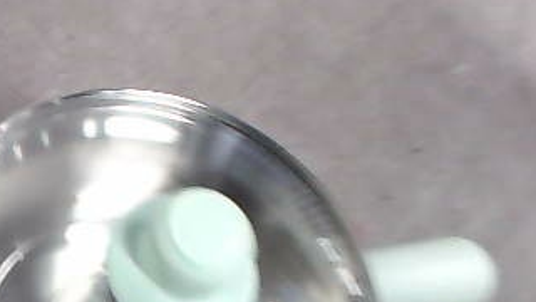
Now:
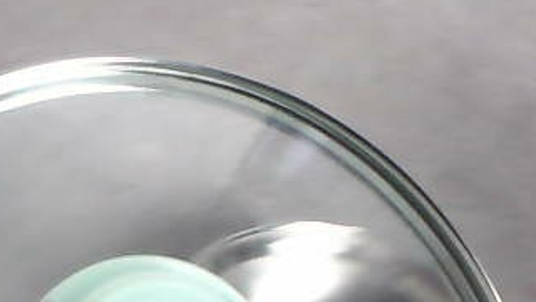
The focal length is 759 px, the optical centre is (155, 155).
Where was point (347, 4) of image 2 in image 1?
out of view
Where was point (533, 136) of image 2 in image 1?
[357, 84]
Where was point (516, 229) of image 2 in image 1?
[339, 169]
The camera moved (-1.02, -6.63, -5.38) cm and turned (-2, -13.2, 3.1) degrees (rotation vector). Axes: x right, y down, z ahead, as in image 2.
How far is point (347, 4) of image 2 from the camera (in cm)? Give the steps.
In image 1: out of view, so can't triangulate
Depth by eye ≈ 60.3 cm
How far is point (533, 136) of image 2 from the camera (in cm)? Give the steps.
In image 1: (357, 84)
Lens distortion: small
With the camera's turn undone = (357, 84) rotated by (2, 13.2, -3.1) degrees = (556, 32)
Parallax in y = 32 - 136 = -104 px
Pixels from centre = 32 - 155 = -123 px
Depth = (focal length * move down - pixels from centre * move ahead) / parallax = (759 * (-6.63) - (-123) * (-5.38)) / (-104) = (-5032.17 - 661.74) / (-104) = -5693.91 / (-104) = 54.7 cm
